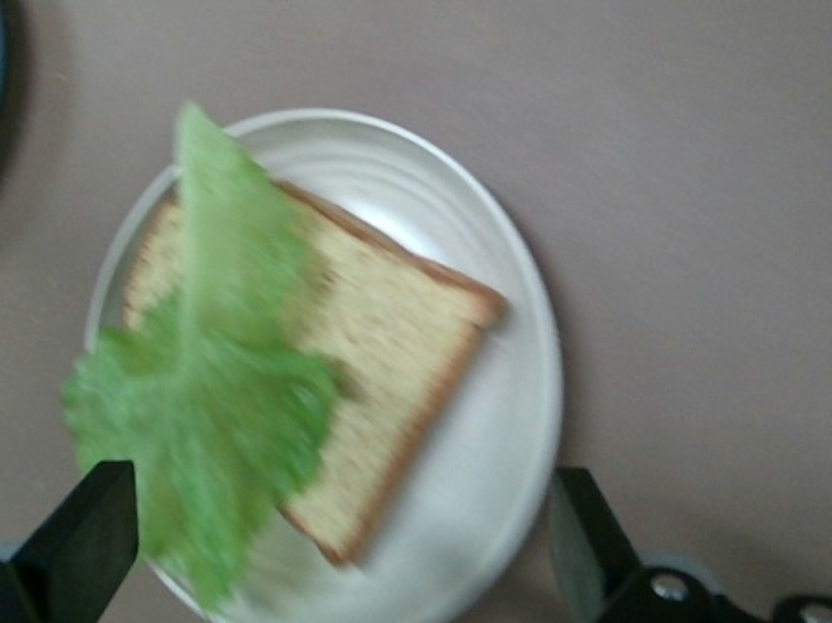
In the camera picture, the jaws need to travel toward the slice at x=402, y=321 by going up.
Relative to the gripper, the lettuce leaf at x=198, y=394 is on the left.
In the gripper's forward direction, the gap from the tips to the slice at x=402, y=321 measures 93 mm.
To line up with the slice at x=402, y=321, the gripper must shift right.
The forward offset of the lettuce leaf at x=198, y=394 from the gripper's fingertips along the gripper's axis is 87 mm.
